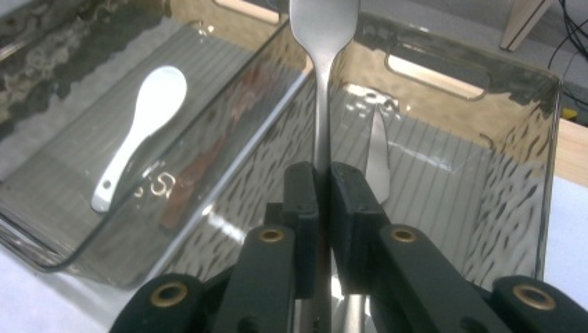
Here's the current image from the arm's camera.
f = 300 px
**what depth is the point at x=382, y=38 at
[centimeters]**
Looks like 24.7 cm.

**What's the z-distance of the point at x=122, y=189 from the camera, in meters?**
I'd estimate 0.235 m.

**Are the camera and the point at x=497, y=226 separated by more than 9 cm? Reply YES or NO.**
YES

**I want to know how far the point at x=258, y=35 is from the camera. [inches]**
It's 12.4 in away.

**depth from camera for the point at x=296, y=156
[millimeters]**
256 mm, roughly.

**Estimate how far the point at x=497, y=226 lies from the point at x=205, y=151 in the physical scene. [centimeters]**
Somewhere around 19.8 cm.

